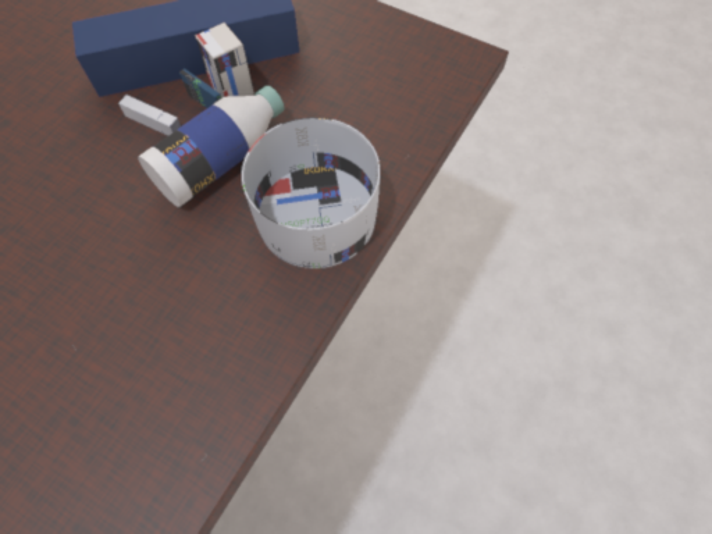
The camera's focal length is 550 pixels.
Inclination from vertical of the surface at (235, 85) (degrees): 0°
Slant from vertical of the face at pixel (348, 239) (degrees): 1°
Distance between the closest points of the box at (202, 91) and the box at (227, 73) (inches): 0.2in
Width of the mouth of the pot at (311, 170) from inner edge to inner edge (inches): 4.6in
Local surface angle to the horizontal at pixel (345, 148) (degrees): 89°
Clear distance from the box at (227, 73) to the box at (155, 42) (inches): 0.7in
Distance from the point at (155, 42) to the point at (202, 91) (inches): 2.7in
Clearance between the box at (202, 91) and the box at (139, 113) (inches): 1.5in
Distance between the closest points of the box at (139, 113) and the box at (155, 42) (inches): 1.1in
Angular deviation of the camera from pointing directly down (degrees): 27°
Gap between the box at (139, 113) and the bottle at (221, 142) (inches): 1.1in
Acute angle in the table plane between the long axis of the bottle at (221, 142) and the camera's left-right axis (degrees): 45°
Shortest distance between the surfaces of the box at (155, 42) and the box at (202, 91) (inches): 0.9in
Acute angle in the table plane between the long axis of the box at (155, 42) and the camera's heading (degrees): 73°
